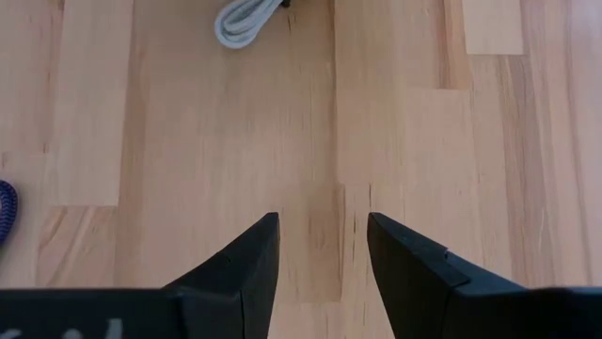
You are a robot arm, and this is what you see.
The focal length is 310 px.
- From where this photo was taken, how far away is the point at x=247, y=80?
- 20.4 cm
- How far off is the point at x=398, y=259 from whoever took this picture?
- 8.1 cm
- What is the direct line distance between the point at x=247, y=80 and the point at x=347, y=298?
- 15.4 cm
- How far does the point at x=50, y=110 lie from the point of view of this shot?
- 19.6 cm
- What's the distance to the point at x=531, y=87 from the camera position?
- 21.2 cm
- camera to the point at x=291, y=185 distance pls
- 19.6 cm
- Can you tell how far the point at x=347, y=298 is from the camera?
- 19.0 cm
